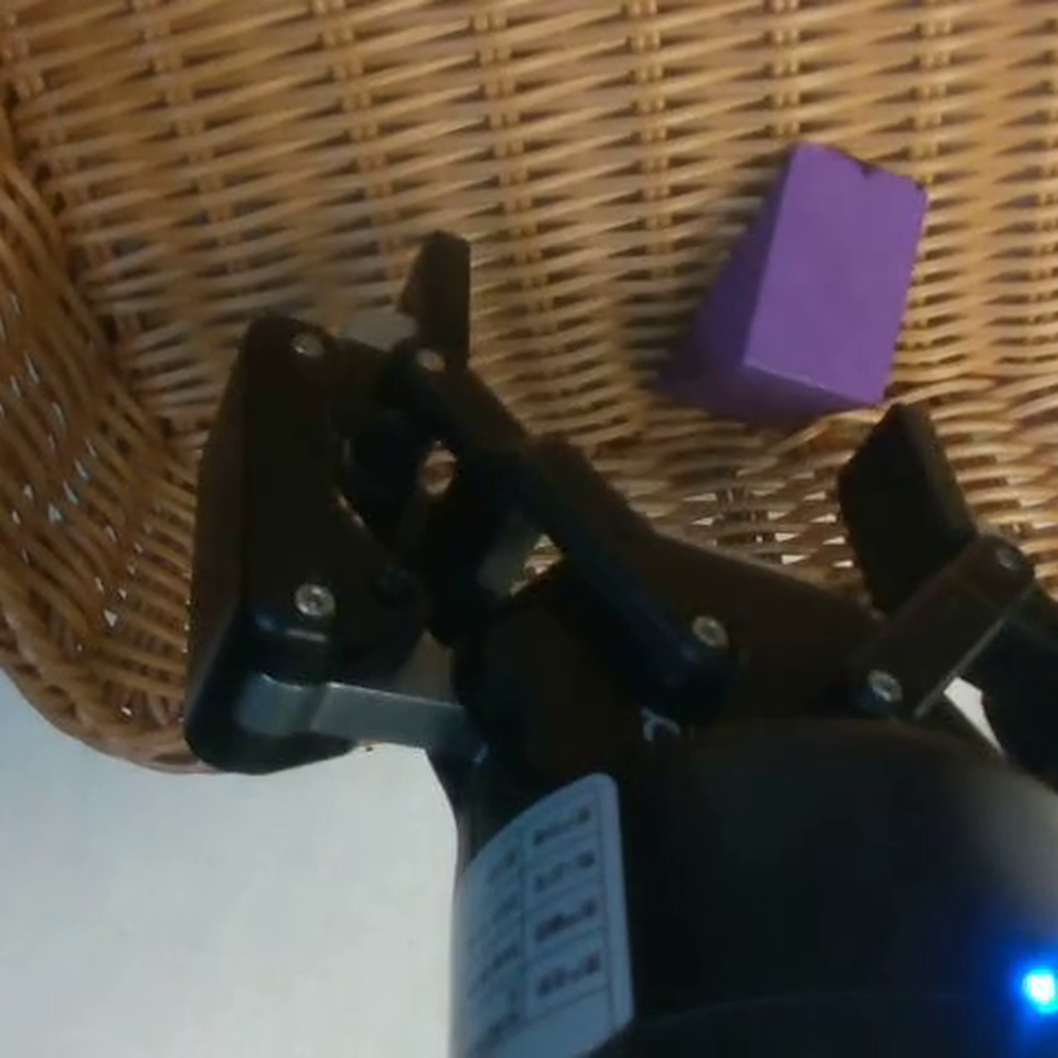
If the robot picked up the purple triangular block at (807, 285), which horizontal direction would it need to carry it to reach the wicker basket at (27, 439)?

left

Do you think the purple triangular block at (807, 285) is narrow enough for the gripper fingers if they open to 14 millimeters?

No

